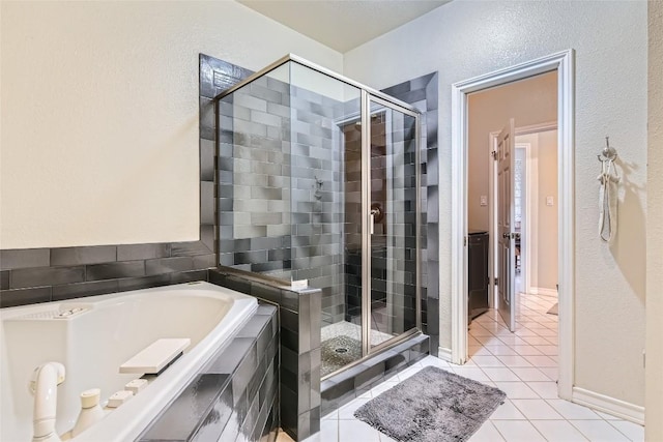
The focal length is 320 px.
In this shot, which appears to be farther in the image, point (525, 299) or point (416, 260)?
point (525, 299)

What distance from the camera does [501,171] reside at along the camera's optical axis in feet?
10.8

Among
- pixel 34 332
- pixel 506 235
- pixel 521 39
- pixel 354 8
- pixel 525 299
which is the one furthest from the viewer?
pixel 525 299

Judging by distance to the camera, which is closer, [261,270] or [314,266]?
[261,270]

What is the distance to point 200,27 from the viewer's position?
6.89 feet

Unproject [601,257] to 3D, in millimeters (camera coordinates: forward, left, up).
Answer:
(1713, -1432, -192)

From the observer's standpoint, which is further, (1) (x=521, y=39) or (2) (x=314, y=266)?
(2) (x=314, y=266)

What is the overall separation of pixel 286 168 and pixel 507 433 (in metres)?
1.92

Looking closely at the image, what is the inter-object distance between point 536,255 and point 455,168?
2.85m

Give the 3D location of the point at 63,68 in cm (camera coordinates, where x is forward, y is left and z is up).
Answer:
(161, 134, 76)

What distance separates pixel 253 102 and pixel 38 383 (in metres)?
1.93

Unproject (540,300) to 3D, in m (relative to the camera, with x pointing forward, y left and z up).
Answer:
(3.90, -2.52, -0.96)

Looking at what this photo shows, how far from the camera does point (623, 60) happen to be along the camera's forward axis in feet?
5.38

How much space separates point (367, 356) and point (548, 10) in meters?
2.36

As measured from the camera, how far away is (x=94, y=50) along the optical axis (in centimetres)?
170

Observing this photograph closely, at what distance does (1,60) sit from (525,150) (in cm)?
498

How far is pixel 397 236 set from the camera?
2.62 m

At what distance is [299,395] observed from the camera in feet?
4.86

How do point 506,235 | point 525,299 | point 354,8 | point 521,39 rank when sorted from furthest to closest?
1. point 525,299
2. point 506,235
3. point 354,8
4. point 521,39

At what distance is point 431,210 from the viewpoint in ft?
7.95

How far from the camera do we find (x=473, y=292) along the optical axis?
3.34m

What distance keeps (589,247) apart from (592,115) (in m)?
0.71

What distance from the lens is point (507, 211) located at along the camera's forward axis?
125 inches
